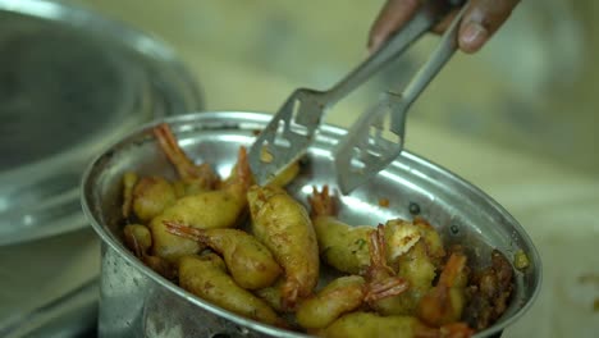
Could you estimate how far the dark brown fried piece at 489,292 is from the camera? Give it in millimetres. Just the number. 706
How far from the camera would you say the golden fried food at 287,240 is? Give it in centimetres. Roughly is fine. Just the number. 73
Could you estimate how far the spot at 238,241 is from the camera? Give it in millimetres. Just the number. 726
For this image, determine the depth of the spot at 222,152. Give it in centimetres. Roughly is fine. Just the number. 84
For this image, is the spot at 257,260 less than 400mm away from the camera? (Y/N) N.
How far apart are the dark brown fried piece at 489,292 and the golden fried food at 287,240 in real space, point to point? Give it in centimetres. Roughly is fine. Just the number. 12
